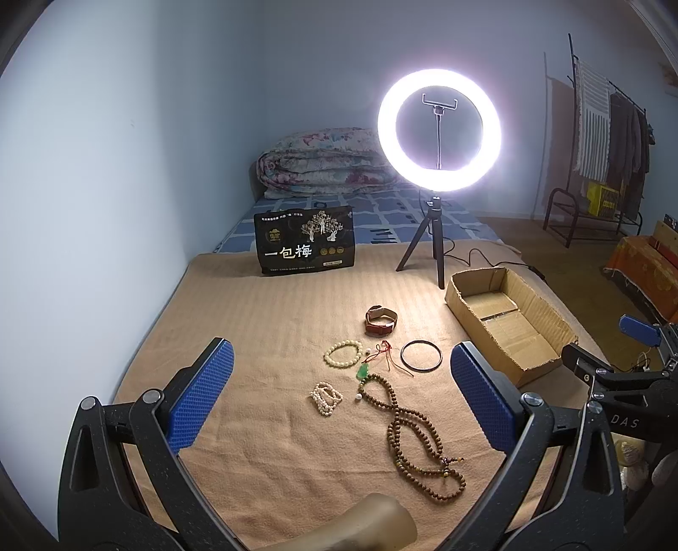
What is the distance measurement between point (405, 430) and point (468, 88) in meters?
0.590

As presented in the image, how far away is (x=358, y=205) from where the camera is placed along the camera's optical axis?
3.625 ft

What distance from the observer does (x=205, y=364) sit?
8.7 cm

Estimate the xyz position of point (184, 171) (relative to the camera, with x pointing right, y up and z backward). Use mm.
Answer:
(-444, 273, -611)

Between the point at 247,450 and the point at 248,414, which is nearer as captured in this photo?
the point at 247,450

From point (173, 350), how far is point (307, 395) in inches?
10.93

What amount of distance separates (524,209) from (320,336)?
2198 mm

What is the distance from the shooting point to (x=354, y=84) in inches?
53.61

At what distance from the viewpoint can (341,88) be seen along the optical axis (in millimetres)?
1379

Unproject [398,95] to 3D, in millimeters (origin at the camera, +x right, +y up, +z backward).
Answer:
(111, 329, -412)

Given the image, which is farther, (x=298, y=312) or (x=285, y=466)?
(x=298, y=312)

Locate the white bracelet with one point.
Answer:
[325, 397]

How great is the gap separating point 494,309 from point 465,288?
3.15 inches

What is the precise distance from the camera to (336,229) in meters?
0.613

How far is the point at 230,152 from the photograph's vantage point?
0.930 metres

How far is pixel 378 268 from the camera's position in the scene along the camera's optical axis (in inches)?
25.34

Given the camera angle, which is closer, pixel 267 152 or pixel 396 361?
pixel 396 361

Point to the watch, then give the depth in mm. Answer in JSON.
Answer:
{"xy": [380, 321], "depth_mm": 477}

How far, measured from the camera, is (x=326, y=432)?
0.963 ft

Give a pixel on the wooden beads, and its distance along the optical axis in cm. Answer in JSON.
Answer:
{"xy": [418, 428], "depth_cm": 28.6}
